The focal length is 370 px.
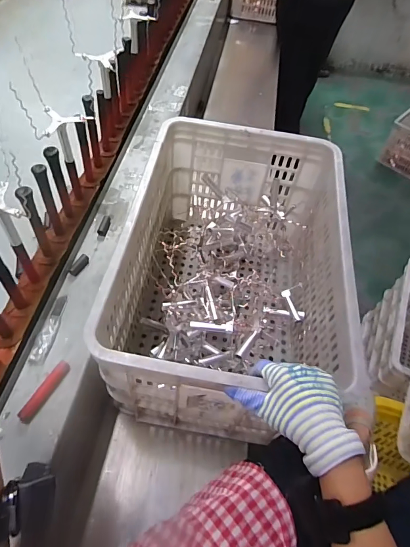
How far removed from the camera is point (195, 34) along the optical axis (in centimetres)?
133.5

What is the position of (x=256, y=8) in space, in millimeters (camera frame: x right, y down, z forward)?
(268, -1380, 1932)

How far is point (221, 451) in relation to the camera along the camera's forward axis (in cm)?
68.5

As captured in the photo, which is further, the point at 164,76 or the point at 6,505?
the point at 164,76

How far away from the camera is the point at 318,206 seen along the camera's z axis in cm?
79.4

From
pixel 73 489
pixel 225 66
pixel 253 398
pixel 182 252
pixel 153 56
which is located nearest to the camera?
pixel 253 398

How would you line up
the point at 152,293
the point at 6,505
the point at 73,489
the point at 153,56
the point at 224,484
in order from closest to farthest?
the point at 6,505, the point at 224,484, the point at 73,489, the point at 152,293, the point at 153,56

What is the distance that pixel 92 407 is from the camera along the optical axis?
0.66 metres

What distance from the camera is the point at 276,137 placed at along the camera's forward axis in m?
0.78

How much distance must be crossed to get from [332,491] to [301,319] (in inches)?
14.40

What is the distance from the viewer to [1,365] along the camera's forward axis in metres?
0.52

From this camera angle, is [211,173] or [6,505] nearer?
[6,505]

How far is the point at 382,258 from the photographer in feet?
6.28

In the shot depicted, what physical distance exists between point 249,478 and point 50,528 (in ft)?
1.05

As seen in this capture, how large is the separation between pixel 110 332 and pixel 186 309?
7.50 inches

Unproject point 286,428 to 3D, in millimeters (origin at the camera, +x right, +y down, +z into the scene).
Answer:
(87, 167, 401)

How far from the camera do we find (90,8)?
4.712 feet

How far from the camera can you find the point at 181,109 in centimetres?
102.8

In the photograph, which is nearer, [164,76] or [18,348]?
[18,348]

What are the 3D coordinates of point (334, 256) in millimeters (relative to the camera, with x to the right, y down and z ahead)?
(210, -27, 604)

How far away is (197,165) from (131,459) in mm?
622

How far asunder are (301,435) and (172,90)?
1005 millimetres

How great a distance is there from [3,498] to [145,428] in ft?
1.25
